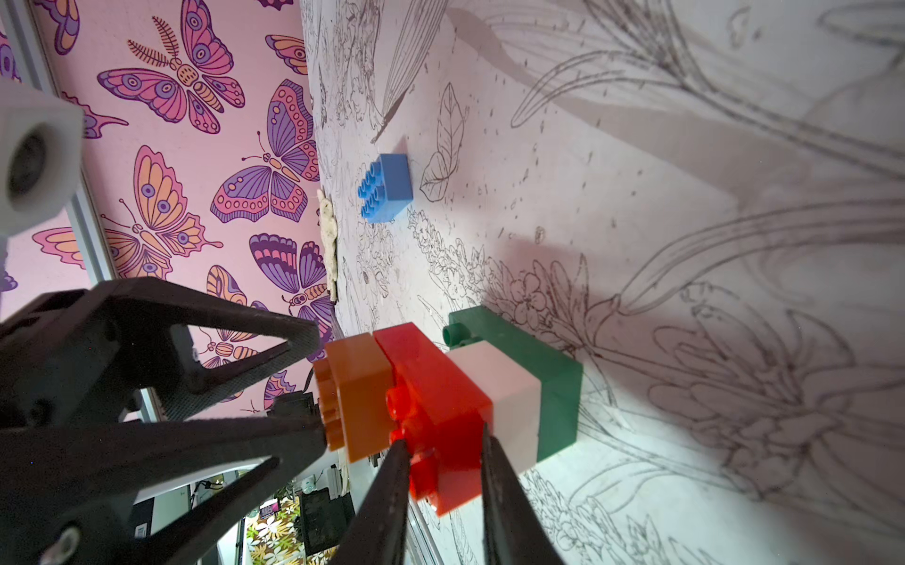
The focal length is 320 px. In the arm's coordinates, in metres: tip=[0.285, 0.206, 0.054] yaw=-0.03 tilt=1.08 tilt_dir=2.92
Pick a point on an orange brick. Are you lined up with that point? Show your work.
Orange brick: at (353, 373)
Spot straight below the gripper: (447, 457)
Gap right in the image ≈ -0.032 m
Gap up in the image ≈ 0.014 m
Image right, in the arm's axes = (cos(yaw), sin(yaw)) = (cos(-0.03), sin(-0.03)) = (1.000, -0.030)
Image up, in the arm's axes = (-sin(yaw), cos(yaw)) = (0.030, 1.000)
Move = gap right * image right + gap up * image up = -0.032 * (1.000, -0.030) + 0.014 * (0.030, 1.000) = (-0.032, 0.015) m
New position = tip + move = (0.285, 0.206) + (-0.032, 0.015) = (0.253, 0.221) m
Distance to move = sqrt((-0.032)^2 + 0.015^2) = 0.035 m
Lined up (within 0.02 m)? 0.035 >= 0.02, so no
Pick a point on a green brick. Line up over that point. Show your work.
Green brick: at (475, 324)
Spot straight below the gripper: (447, 457)
Gap right in the image ≈ -0.042 m (measured parallel to the ground, though from here the point appears right of the landing spot)
Gap up in the image ≈ 0.016 m
Image right, in the arm's axes = (cos(yaw), sin(yaw)) = (cos(-0.03), sin(-0.03)) = (1.000, -0.030)
Image up, in the arm's axes = (-sin(yaw), cos(yaw)) = (0.030, 1.000)
Move = gap right * image right + gap up * image up = -0.042 * (1.000, -0.030) + 0.016 * (0.030, 1.000) = (-0.042, 0.017) m
New position = tip + move = (0.285, 0.206) + (-0.042, 0.017) = (0.243, 0.223) m
Distance to move = sqrt((-0.042)^2 + 0.017^2) = 0.045 m
Lined up already (within 0.02 m)? 0.045 >= 0.02, so no
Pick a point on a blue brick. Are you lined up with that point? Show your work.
Blue brick: at (384, 189)
Spot straight below the gripper: (447, 457)
Gap right in the image ≈ -0.153 m
Gap up in the image ≈ 0.065 m
Image right, in the arm's axes = (cos(yaw), sin(yaw)) = (cos(-0.03), sin(-0.03)) = (1.000, -0.030)
Image up, in the arm's axes = (-sin(yaw), cos(yaw)) = (0.030, 1.000)
Move = gap right * image right + gap up * image up = -0.153 * (1.000, -0.030) + 0.065 * (0.030, 1.000) = (-0.151, 0.070) m
New position = tip + move = (0.285, 0.206) + (-0.151, 0.070) = (0.134, 0.276) m
Distance to move = sqrt((-0.151)^2 + 0.070^2) = 0.166 m
Lined up (within 0.02 m)? 0.166 >= 0.02, so no
